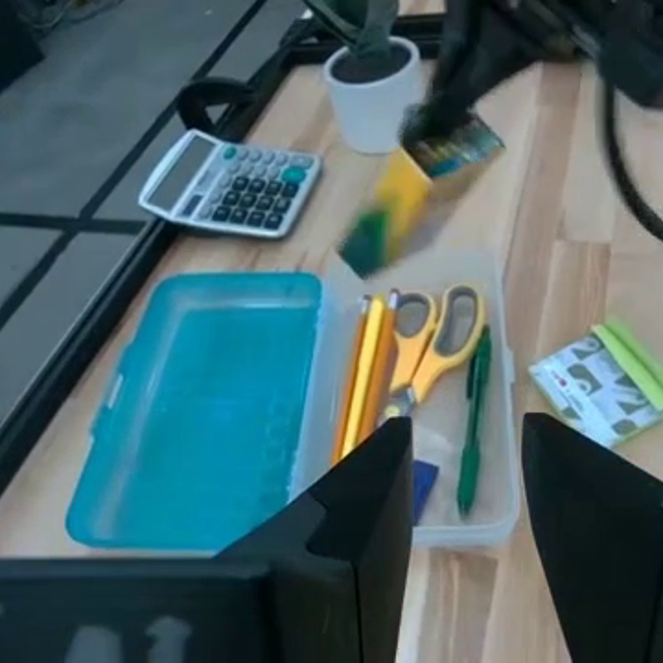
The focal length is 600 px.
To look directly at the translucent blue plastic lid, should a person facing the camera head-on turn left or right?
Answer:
right
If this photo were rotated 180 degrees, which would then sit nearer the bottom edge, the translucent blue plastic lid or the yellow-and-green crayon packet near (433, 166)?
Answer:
the yellow-and-green crayon packet
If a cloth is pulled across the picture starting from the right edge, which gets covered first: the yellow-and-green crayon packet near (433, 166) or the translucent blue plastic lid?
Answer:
the yellow-and-green crayon packet
